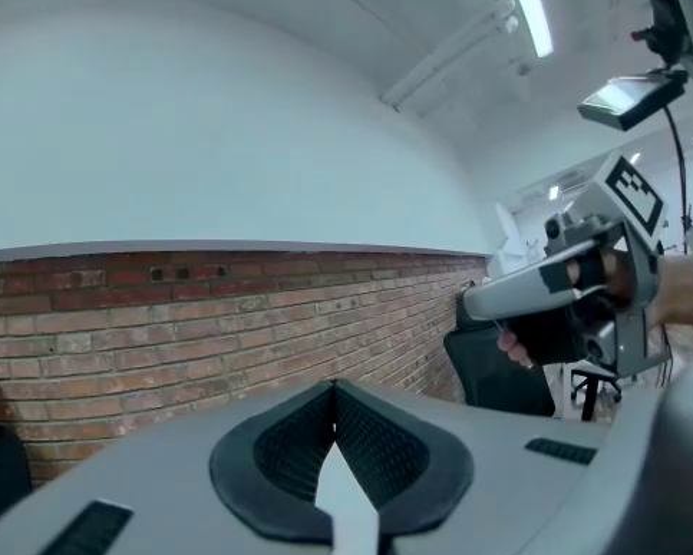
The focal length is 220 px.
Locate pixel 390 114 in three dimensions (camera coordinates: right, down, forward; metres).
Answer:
(0.378, -1.345, 1.525)

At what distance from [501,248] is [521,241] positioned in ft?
12.56

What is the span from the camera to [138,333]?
0.42m

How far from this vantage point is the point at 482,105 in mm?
2138

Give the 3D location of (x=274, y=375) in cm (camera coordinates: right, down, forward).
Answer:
(-23.1, 31.9, 64.3)

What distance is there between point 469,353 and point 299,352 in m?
0.86

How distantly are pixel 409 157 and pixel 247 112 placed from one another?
1196 mm

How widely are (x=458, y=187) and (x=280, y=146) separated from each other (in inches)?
82.16

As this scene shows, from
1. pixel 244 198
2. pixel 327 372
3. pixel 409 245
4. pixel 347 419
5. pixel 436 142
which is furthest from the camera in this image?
pixel 436 142

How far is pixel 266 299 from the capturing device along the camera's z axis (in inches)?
27.18

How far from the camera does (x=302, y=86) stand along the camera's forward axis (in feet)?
2.93

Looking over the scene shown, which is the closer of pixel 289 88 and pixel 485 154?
pixel 289 88

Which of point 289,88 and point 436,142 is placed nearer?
point 289,88

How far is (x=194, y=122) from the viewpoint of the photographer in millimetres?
506

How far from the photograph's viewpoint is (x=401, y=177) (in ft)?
4.15

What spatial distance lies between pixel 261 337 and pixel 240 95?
0.92 m

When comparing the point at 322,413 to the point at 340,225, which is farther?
the point at 340,225

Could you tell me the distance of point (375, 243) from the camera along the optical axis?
916mm

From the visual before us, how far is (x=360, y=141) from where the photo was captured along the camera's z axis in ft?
3.54

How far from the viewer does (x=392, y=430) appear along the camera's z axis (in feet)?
0.23

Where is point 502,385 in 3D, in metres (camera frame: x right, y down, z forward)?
(0.776, 0.524, 0.874)

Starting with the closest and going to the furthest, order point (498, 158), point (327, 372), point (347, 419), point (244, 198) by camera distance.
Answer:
1. point (347, 419)
2. point (244, 198)
3. point (327, 372)
4. point (498, 158)

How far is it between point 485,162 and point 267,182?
314.5 cm
